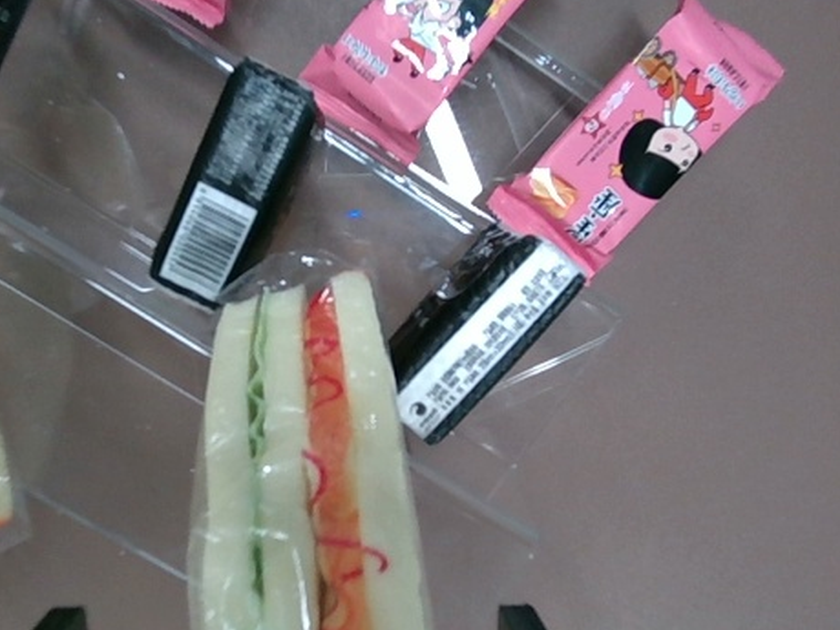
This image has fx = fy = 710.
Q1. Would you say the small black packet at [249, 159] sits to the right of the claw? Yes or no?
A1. No

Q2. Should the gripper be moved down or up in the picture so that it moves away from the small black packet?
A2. Down

